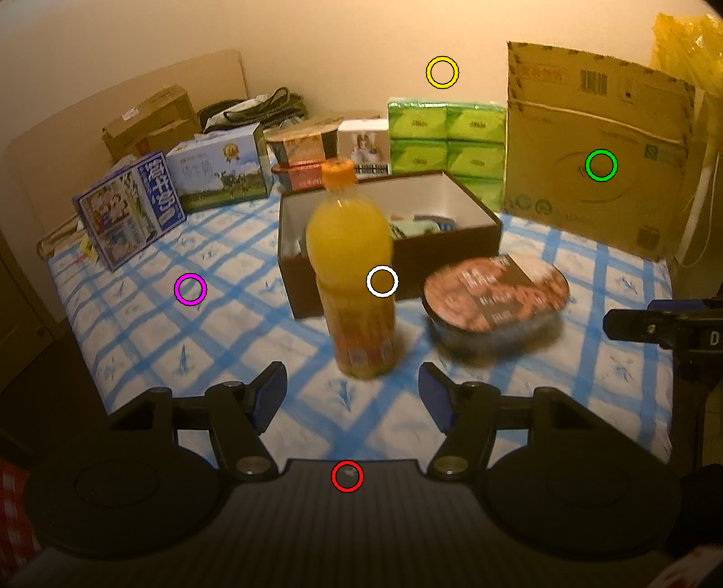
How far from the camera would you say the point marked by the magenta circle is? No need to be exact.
0.62 m
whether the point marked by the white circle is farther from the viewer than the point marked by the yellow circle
no
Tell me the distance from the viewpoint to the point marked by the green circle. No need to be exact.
0.50 m
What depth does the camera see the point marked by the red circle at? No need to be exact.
0.06 m
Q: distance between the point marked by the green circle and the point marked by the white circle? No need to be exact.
0.53 m
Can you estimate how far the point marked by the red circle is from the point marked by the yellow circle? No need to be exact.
1.37 m
